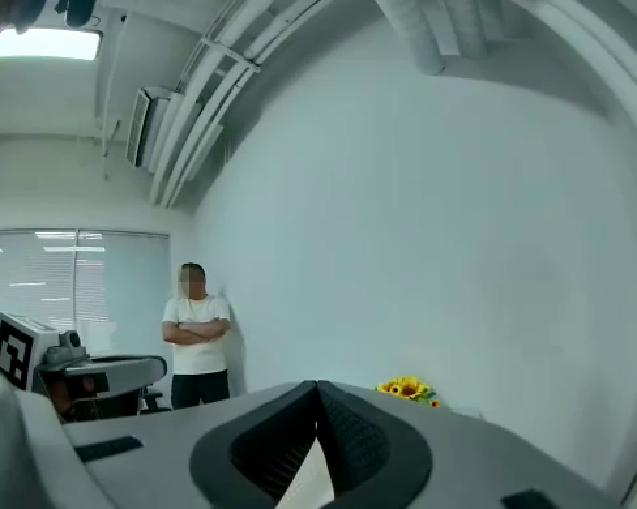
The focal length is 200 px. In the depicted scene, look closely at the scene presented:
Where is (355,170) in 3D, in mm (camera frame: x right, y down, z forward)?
(140, -321, 727)

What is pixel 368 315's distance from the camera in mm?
659

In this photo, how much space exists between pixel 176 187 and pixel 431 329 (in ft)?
7.699

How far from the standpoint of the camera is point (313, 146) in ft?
2.872

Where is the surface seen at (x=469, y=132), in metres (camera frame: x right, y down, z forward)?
(0.447, -0.379, 0.471)

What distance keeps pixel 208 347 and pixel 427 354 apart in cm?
133.1

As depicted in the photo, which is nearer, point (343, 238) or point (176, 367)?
point (343, 238)

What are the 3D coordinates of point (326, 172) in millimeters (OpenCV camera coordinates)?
(36, -345, 816)

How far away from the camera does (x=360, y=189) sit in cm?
70.8

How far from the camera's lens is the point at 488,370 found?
0.395 metres

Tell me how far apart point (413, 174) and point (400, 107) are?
277 mm

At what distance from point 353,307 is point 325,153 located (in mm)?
653

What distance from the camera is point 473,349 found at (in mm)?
434

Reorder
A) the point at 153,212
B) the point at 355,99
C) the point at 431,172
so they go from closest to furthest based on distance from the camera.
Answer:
the point at 431,172 → the point at 355,99 → the point at 153,212

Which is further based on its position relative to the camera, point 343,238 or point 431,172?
point 343,238

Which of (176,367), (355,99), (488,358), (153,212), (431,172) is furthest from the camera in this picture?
(153,212)

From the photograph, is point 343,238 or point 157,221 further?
point 157,221

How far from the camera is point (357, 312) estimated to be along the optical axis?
68.8cm

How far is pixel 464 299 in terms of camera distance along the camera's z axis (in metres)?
0.470

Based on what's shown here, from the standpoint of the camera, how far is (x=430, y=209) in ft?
1.806

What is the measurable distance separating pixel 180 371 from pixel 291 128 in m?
1.681

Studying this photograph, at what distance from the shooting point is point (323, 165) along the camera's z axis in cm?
83.2

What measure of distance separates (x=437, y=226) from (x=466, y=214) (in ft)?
0.290
